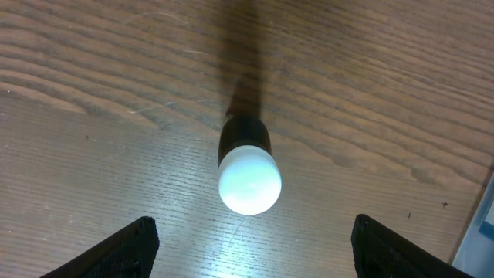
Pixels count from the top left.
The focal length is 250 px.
Is the white cap at (249,172) less than 15 millimeters from where the fingers end?
A. No
B. Yes
A
